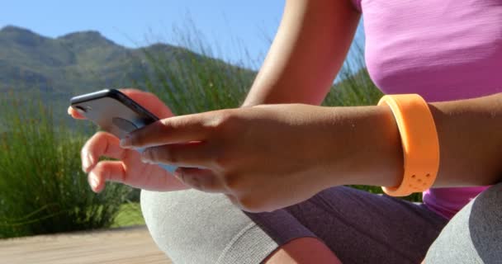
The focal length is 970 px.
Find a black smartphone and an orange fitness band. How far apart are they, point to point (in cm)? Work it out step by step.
Black smartphone: at (115, 113), depth ≈ 74.3 cm
Orange fitness band: at (414, 143), depth ≈ 69.3 cm
Difference in the image plane ≈ 22.2 cm
Depth difference = 74.3 − 69.3 = 5.0 cm
Total distance = √(difference in the image plane² + depth difference²) = √(22.2² + 5.0²) = 22.8 cm
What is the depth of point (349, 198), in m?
1.013
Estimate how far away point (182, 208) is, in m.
0.978
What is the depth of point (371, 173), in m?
0.703
